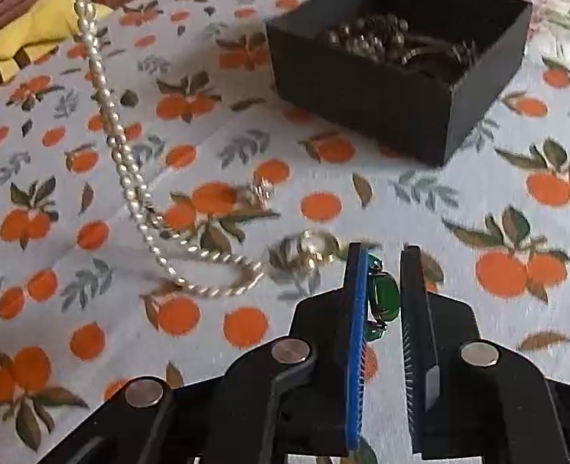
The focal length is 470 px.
* **farther from camera (the spot at pixel (459, 30) vs the spot at pixel (36, 450)):** The spot at pixel (459, 30)
* **farther from camera (the spot at pixel (294, 63) vs the spot at pixel (200, 360)):** The spot at pixel (294, 63)
* **farther from camera (the spot at pixel (260, 31) vs the spot at pixel (37, 246)):** The spot at pixel (260, 31)
* **the spot at pixel (179, 204) distance from lens:** 263 millimetres
* **est. distance the spot at pixel (459, 30) to the spot at pixel (37, 246):** 318 millimetres
* **true distance the spot at pixel (260, 31) to the spot at pixel (200, 360):** 283 millimetres
